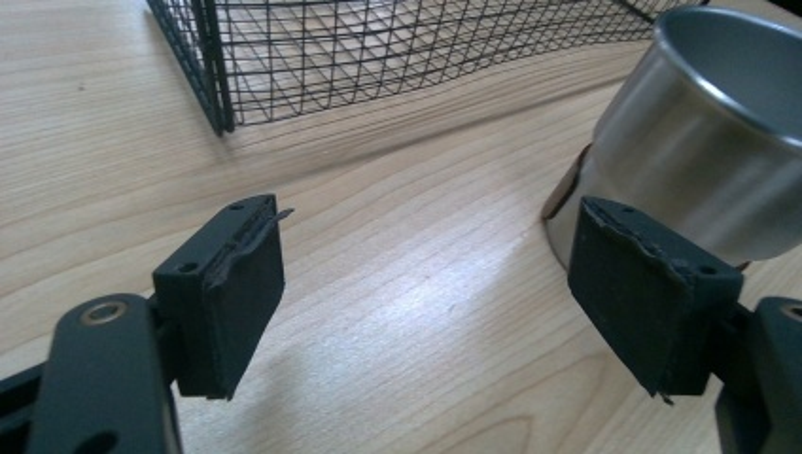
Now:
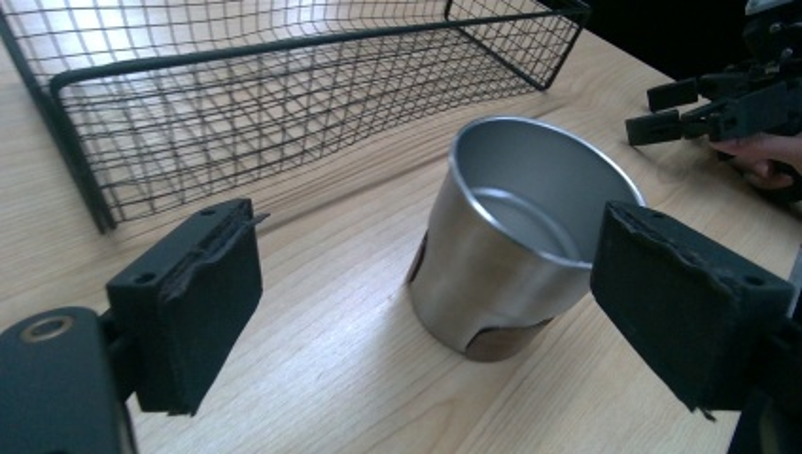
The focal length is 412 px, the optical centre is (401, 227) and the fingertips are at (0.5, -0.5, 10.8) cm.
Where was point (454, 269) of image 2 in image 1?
[637, 186]
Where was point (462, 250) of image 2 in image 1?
[658, 157]
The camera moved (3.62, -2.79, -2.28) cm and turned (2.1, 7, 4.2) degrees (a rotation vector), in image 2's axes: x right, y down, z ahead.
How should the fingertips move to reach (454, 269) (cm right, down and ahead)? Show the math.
Same point in image 1: (637, 186)
Lens distortion: small
Without the rotation = (637, 186) rotated by (-2.1, -7, -4.2) degrees = (571, 189)
Disparity in x = 571 - 454 = 117 px
Pixels from centre = 571 - 401 = 170 px
Depth = (focal length * move right - pixels from centre * move ahead) / disparity = (412 * 3.62 - 170 * (-2.28)) / 117 = (1491.44 - (-387.6)) / 117 = 1879.04 / 117 = 16.1 cm
Right of the camera = (x - centre x) * depth / focal length = (454 - 401) * 16.1 / 412 = 2.1 cm
Down from the camera = (y - centre y) * depth / focal length = (269 - 227) * 16.1 / 412 = 1.6 cm
From the fingertips = (right, down, depth) - fingertips = (2.1, 1.6, 16.1) - (0.5, -0.5, 10.8) = (1.6, 2.1, 5.3) cm
Between the fingers? no
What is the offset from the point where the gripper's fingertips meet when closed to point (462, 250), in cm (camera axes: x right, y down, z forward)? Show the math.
Same point in image 1: (658, 157)
Lens distortion: small
Without the rotation = (658, 157) rotated by (-2.1, -7, -4.2) degrees = (587, 161)
Disparity in x = 587 - 462 = 125 px
Pixels from centre = 587 - 401 = 186 px
Depth = (focal length * move right - pixels from centre * move ahead) / disparity = (412 * 3.62 - 186 * (-2.28)) / 125 = (1491.44 - (-424.08)) / 125 = 1915.52 / 125 = 15.3 cm
Right of the camera = (x - centre x) * depth / focal length = (462 - 401) * 15.3 / 412 = 2.3 cm
Down from the camera = (y - centre y) * depth / focal length = (250 - 227) * 15.3 / 412 = 0.9 cm
From the fingertips = (right, down, depth) - fingertips = (2.3, 0.9, 15.3) - (0.5, -0.5, 10.8) = (1.8, 1.4, 4.5) cm
Between the fingers? no
